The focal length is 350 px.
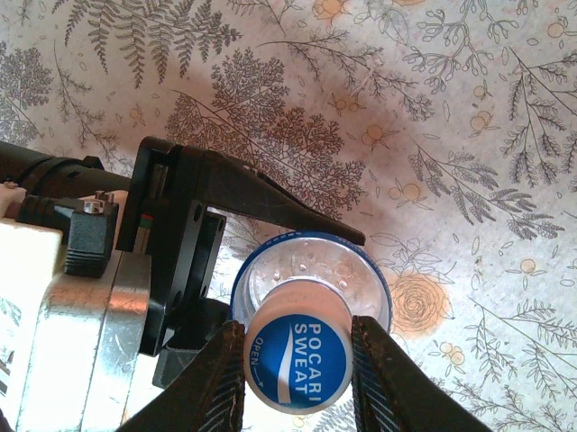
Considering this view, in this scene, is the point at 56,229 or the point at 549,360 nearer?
the point at 56,229

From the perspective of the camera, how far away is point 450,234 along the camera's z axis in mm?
235

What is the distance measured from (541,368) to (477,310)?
0.182ft

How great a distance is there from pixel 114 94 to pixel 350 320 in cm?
26.4

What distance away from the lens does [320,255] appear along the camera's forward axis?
12.6 centimetres

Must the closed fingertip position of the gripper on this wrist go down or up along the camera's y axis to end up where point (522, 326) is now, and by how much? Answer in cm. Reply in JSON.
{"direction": "down", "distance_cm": 3.9}

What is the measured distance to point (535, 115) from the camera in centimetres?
22.0

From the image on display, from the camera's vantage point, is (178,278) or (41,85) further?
(41,85)

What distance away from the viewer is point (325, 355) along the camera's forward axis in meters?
0.089

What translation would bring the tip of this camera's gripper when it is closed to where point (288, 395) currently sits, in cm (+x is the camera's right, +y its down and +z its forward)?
(-0.2, 1.2, -0.8)

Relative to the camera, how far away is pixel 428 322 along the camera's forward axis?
0.791ft

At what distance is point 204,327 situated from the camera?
172 millimetres

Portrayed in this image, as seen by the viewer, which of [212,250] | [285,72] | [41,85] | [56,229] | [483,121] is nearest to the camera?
[56,229]

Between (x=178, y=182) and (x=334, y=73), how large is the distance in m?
0.154

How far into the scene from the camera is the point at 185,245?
146 millimetres

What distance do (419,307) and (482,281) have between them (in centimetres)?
4.5

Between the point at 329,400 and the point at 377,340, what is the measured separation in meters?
0.025

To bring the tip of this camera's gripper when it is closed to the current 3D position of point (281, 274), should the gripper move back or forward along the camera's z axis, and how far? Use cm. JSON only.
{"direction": "forward", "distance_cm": 3.0}

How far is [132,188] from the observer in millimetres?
140

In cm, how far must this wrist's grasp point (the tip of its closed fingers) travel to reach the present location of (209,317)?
9.9

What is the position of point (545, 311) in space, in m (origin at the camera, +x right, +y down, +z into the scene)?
(0.168, 0.061, 0.227)

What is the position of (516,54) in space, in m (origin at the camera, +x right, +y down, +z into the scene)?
(0.143, -0.105, 0.220)

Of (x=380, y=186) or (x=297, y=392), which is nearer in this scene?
(x=297, y=392)

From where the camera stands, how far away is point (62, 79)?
0.915 ft

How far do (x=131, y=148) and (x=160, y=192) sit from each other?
15.6 centimetres

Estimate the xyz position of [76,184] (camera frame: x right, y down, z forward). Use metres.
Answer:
(-0.096, -0.015, 0.156)

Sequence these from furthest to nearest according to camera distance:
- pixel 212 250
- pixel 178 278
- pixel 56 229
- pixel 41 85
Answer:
pixel 41 85 > pixel 212 250 > pixel 178 278 > pixel 56 229
